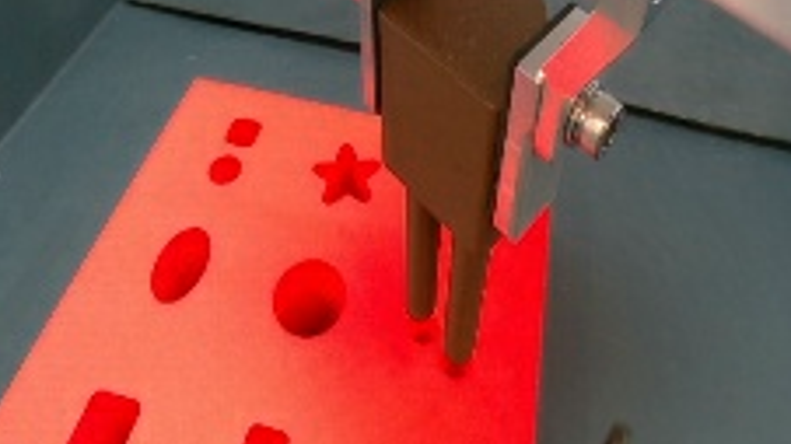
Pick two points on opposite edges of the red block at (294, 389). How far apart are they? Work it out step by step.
True size ≈ 23.0 cm
Endpoints: (23, 370), (536, 407)
Size in the image = sqrt((536 - 23)^2 + (407 - 370)^2) = 514 px
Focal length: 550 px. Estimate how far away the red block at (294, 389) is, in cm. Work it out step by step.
Depth = focal length * true size / size in the image = 550 * 23.0 / 514 = 24.6 cm
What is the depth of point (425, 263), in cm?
18.1
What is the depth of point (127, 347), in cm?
25.1
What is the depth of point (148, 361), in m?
0.248
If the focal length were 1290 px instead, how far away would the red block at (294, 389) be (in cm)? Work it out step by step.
Depth = focal length * true size / size in the image = 1290 * 23.0 / 514 = 57.7 cm
